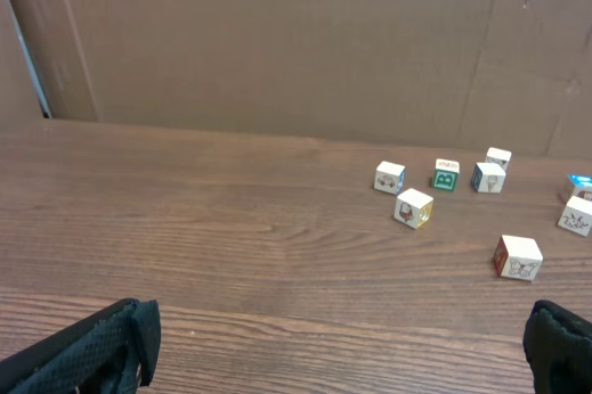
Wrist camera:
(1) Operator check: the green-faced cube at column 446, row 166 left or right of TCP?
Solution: Right
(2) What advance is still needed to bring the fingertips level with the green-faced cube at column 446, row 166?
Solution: 369 mm
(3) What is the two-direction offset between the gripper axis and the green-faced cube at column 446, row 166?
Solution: Right by 152 mm, down by 110 mm
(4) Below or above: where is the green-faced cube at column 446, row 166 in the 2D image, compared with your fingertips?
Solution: Above
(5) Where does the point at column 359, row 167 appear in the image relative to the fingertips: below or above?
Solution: Above
